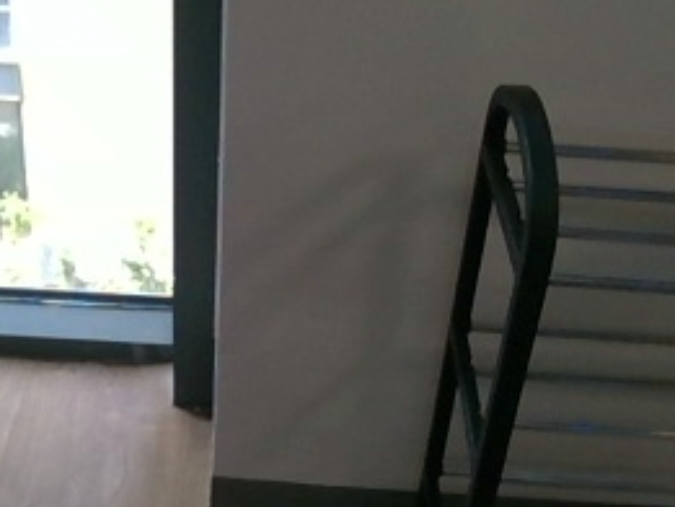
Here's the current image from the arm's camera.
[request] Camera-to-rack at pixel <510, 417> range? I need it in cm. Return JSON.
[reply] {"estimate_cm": 58.6}
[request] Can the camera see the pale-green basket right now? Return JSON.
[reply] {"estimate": false}
